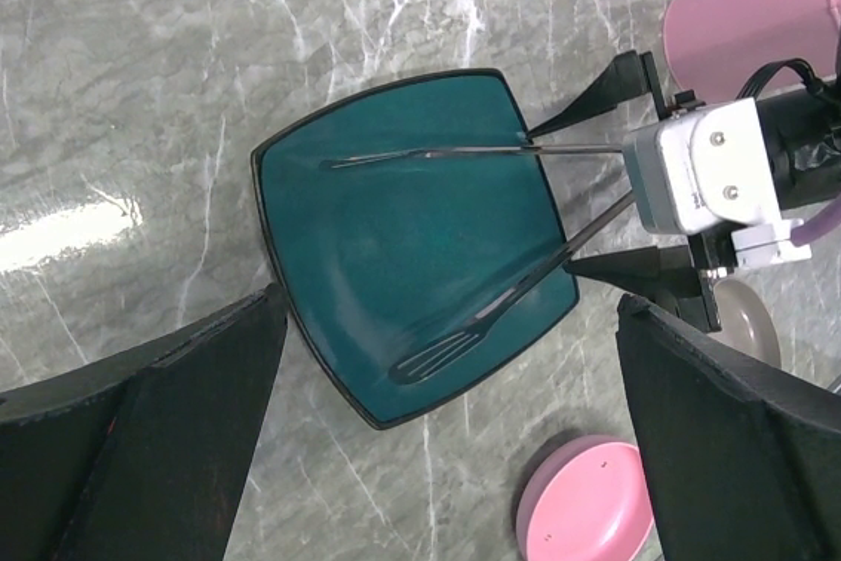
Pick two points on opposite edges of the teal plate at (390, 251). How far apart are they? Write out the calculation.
Physical size ≈ 18.5 cm
Edges: (359, 95), (474, 383)
Size in pixels = √((474 − 359)² + (383 − 95)²) = 310 px
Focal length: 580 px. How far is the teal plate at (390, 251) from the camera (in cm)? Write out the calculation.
Distance = focal length × physical size ÷ size in pixels = 580 × 18.5 ÷ 310 = 34.6 cm
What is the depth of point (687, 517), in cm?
10.1
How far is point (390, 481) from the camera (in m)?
0.35
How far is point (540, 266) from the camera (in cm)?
39.1
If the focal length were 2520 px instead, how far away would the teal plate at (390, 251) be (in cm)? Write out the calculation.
Distance = focal length × physical size ÷ size in pixels = 2520 × 18.5 ÷ 310 = 150.4 cm
